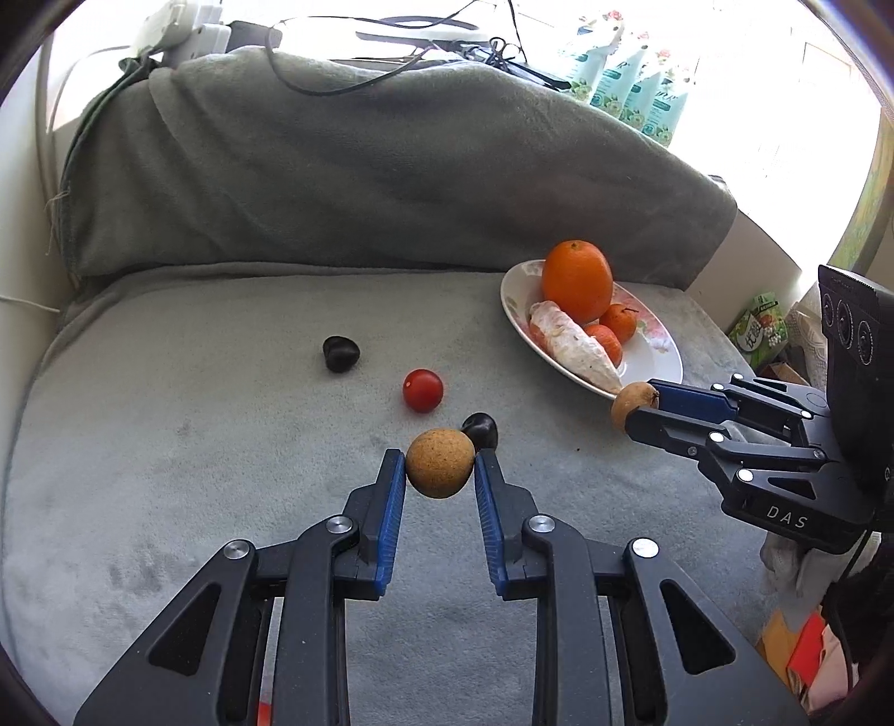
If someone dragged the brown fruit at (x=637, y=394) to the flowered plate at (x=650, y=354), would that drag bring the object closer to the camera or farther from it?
Farther
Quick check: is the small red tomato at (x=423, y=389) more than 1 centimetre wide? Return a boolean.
True
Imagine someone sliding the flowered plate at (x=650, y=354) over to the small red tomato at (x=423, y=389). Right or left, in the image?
Left
